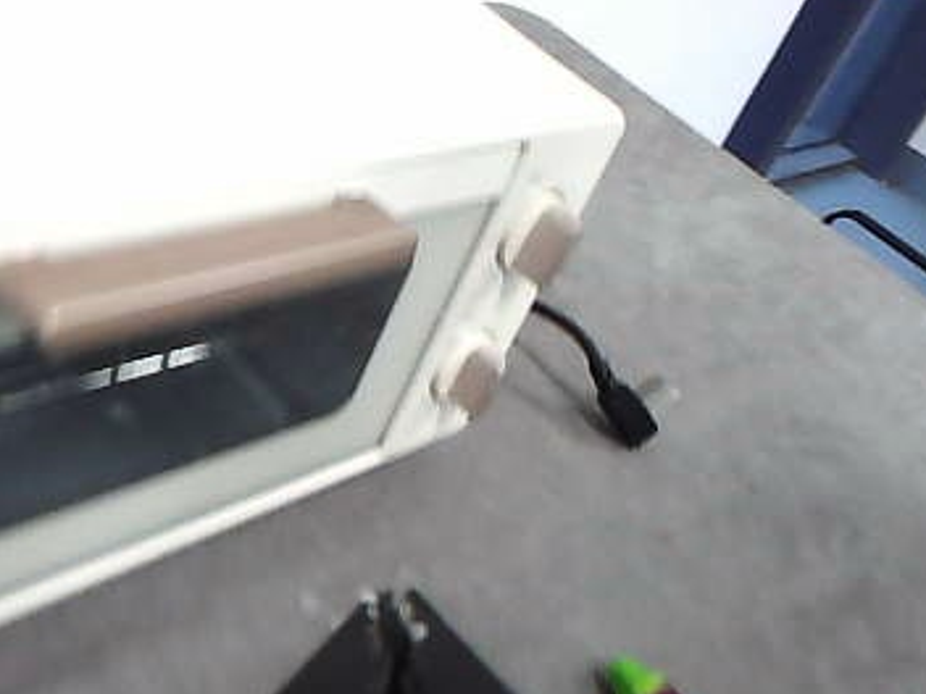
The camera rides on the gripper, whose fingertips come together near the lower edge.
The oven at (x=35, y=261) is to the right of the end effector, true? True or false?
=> False.
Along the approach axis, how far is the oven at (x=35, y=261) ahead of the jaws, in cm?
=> Approx. 20.1 cm.
